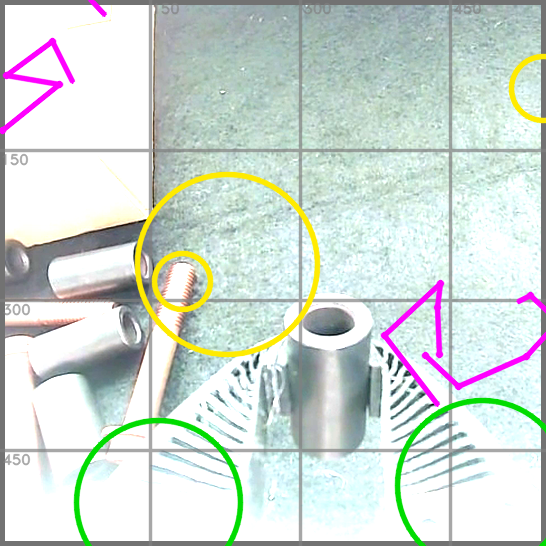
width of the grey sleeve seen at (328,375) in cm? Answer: 1.9 cm
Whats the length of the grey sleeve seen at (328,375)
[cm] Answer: 4.1 cm
